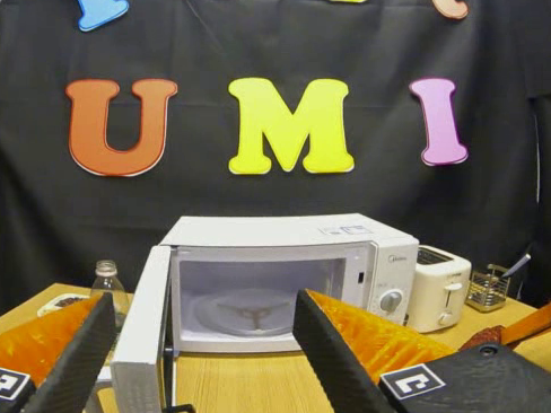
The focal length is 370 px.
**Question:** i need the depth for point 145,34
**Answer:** about 82.5 centimetres

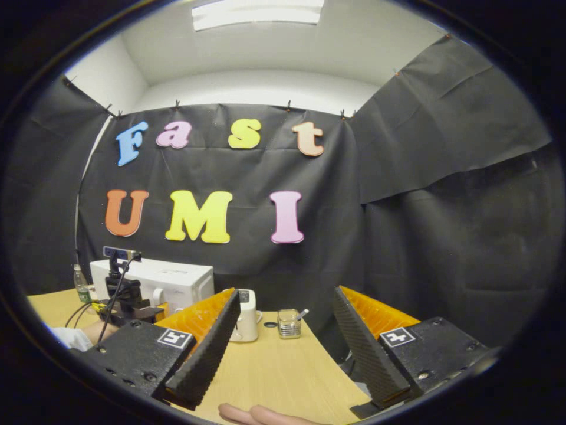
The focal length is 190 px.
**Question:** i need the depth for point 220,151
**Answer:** about 108.1 centimetres

